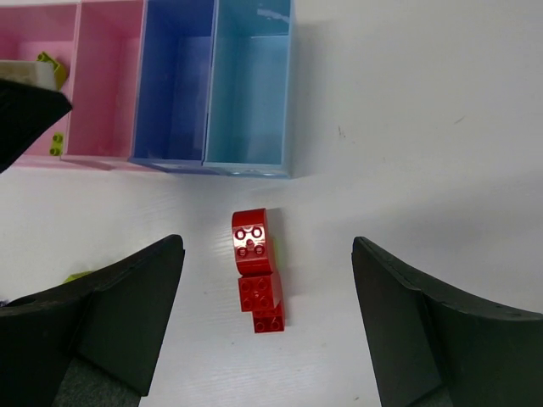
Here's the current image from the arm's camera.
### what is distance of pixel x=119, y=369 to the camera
It's 9.3 centimeters away.

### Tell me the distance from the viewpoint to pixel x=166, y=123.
Pixel x=166, y=123 sits about 37.9 centimeters away.

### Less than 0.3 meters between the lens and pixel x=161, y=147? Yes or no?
No.

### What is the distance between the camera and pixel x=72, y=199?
It's 40.7 centimeters away.

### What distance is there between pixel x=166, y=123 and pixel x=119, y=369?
Looks like 32.7 centimeters.

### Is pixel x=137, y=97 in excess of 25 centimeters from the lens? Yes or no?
Yes.

